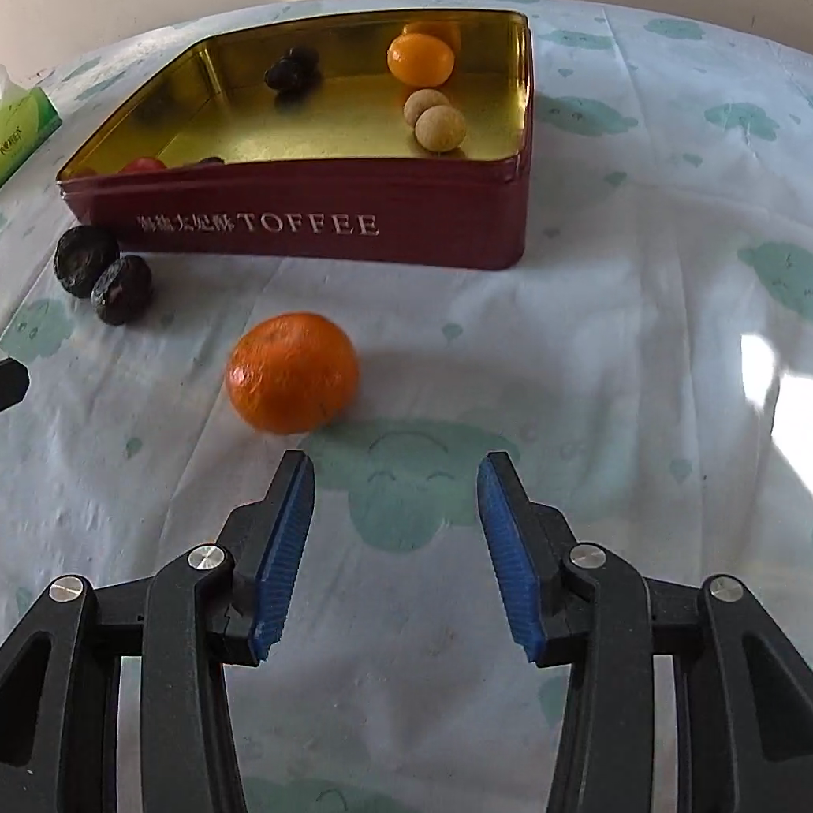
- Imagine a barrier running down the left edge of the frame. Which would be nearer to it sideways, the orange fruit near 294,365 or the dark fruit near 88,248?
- The dark fruit.
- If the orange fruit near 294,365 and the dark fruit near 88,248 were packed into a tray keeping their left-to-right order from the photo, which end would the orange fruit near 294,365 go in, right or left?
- Right.
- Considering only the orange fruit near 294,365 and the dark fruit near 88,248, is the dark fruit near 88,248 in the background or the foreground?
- The background.
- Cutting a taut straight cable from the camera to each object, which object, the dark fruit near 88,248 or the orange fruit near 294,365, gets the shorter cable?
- The orange fruit.
